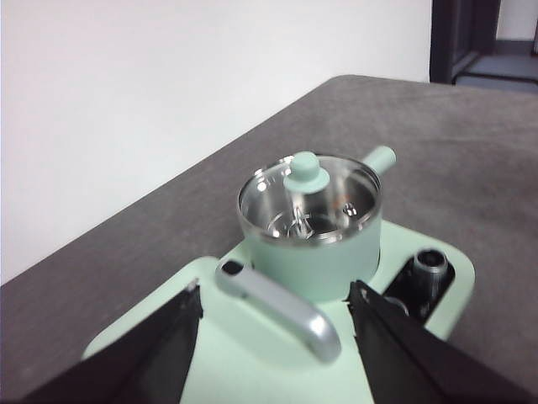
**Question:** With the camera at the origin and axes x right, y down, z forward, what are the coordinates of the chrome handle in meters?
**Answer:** (0.003, 0.088, 0.329)

